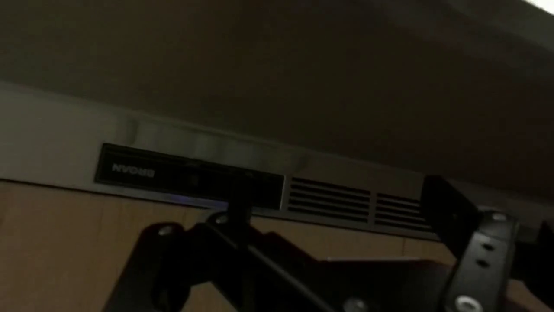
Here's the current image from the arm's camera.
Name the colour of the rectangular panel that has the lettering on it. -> The panel with the lettering is black.
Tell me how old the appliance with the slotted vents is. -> I can't tell how old the appliance is from this photo.
Tell me how far into the scene the spot at column 366, row 172 sits, measured from the camera. Round it. -> About 12 inches.
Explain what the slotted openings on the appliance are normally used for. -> Slotted openings like these are normally used to let air pass through.
More than 4 inches between the camera and the spot at column 273, row 132? (yes/no) -> yes
